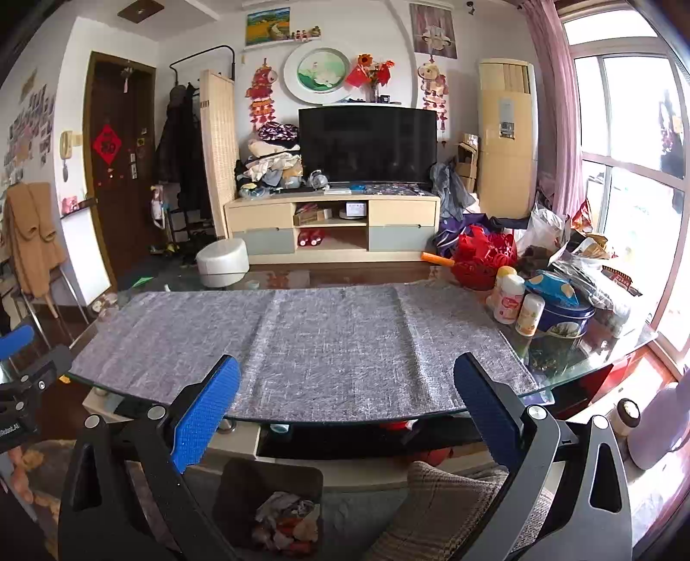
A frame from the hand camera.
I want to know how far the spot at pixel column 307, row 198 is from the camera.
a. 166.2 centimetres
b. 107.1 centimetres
a.
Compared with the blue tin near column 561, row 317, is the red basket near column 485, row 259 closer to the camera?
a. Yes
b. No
b.
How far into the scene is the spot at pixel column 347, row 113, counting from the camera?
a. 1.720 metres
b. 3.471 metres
a.
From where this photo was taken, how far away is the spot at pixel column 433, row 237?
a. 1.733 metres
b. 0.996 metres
a.
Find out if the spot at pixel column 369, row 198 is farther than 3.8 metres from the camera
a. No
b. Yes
a.
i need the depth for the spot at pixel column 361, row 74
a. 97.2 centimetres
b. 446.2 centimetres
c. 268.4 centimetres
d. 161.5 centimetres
d.
